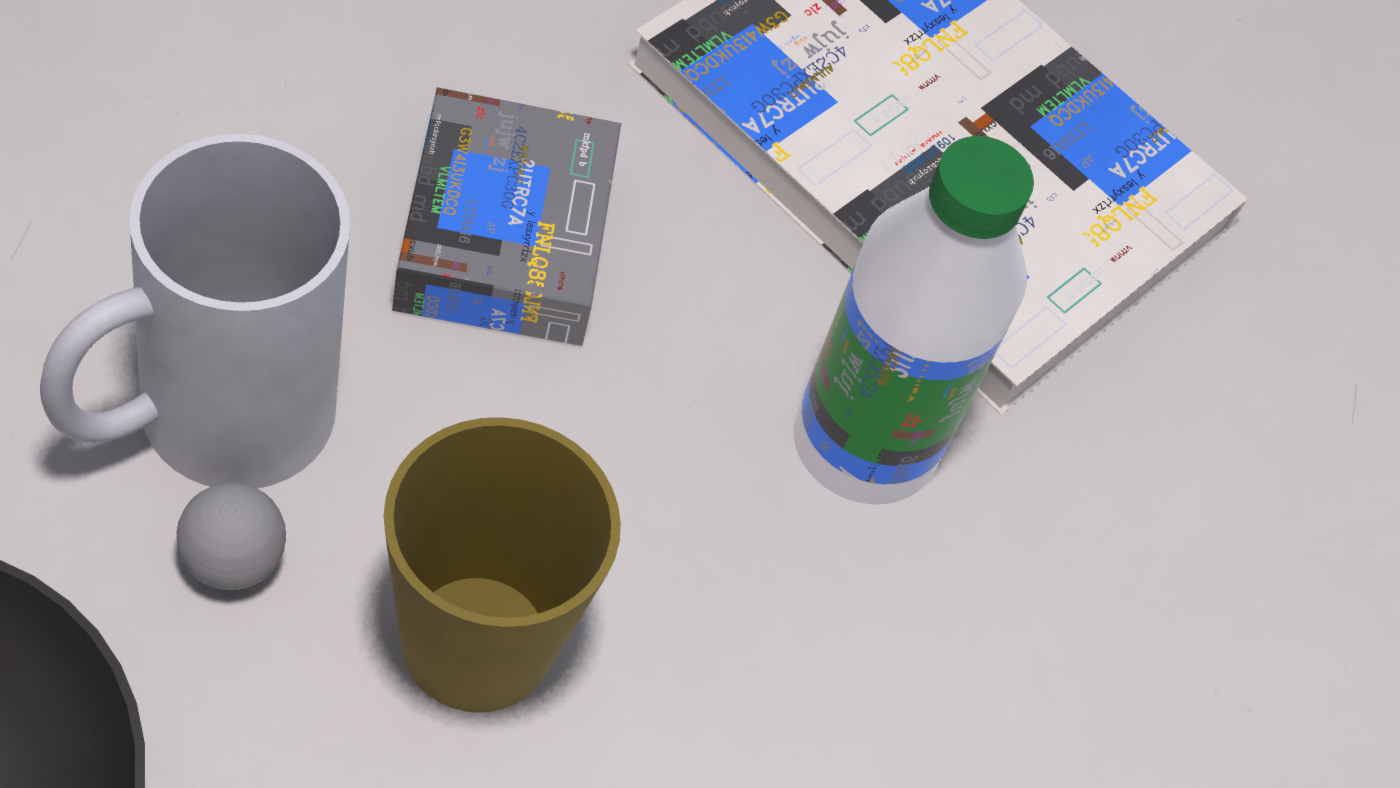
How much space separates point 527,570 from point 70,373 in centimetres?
16.3

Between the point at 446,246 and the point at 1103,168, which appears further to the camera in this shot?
the point at 1103,168

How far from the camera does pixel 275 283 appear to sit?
0.806 meters

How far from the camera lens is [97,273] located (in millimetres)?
838

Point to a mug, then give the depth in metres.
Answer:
(213, 354), 0.730 metres

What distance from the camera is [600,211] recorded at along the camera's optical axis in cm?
85.6

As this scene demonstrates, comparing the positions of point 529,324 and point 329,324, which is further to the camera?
point 529,324

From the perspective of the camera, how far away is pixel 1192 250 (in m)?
0.925

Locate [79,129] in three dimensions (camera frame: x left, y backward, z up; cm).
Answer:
(23.0, -86.9, 9.8)

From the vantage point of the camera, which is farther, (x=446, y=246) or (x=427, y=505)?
(x=446, y=246)

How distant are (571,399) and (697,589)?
0.282ft

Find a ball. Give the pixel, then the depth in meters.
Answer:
(231, 536), 0.756 meters

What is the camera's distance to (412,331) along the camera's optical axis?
2.782 feet

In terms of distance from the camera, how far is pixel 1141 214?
0.907 meters

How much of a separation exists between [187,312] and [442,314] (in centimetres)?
14.9

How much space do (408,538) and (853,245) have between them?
0.230 m

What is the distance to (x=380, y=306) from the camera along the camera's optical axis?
85.1cm

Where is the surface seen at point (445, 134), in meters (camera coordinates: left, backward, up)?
(0.093, -0.862, 0.095)

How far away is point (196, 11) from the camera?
90.7cm
